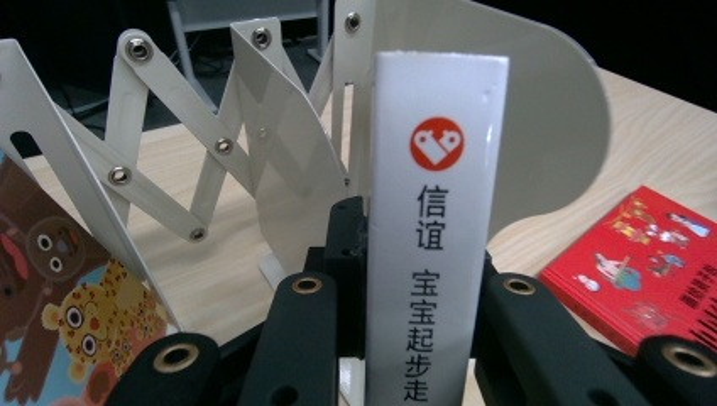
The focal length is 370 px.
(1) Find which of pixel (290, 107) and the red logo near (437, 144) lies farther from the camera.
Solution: Pixel (290, 107)
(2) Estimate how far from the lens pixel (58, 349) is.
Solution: 13.2 centimeters
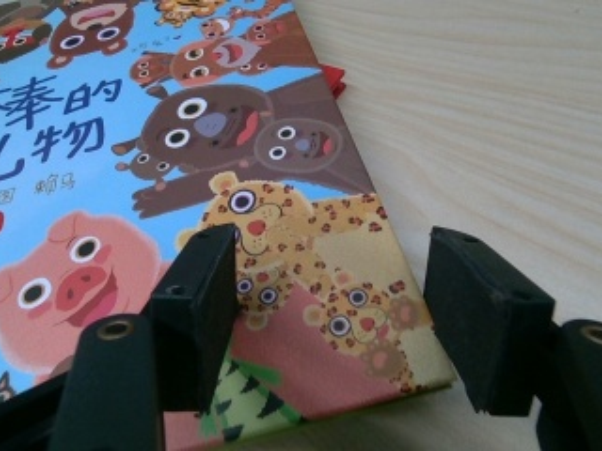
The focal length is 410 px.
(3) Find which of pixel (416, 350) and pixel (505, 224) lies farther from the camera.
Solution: Pixel (505, 224)
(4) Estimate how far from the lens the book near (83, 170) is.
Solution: 14.4 centimeters
